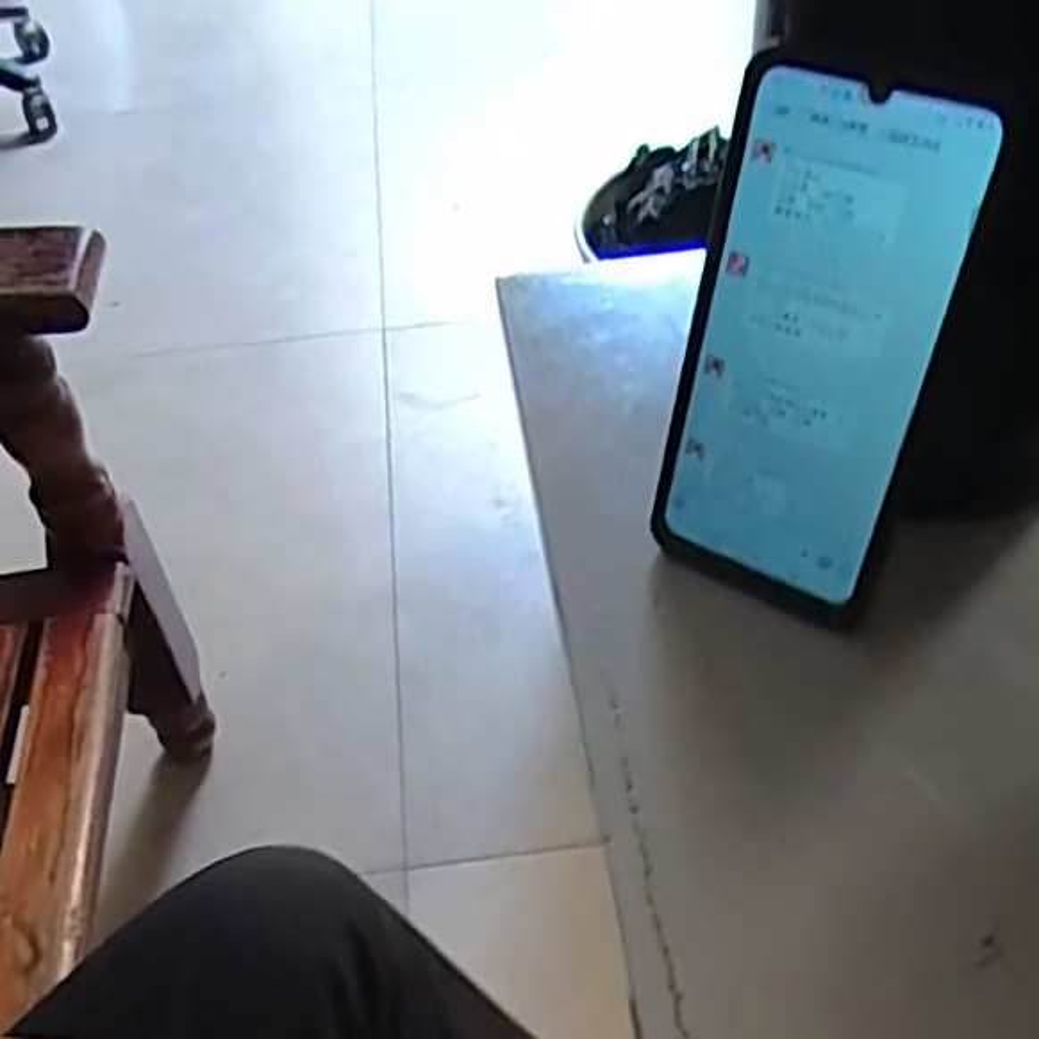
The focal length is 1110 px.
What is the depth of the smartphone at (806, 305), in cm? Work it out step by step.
Edges: (893, 86), (762, 596)
Actual size across the view ≈ 16.1 cm
Size in the image = sqrt((893 - 762)^2 + (596 - 86)^2) = 527 px
Distance = focal length * actual size / size in the image = 1110 * 16.1 / 527 = 33.9 cm
